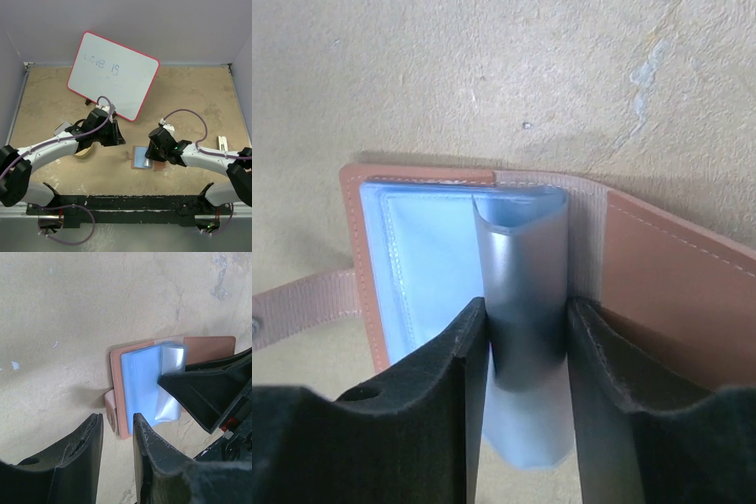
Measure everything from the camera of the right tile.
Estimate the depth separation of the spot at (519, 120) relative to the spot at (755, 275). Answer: 3.6 cm
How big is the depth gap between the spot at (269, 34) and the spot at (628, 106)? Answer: 4.0 cm
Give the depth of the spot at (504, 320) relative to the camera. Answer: 13.2 cm
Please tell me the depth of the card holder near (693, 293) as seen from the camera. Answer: 11.3 cm
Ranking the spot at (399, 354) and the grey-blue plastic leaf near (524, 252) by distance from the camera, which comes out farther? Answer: The spot at (399, 354)
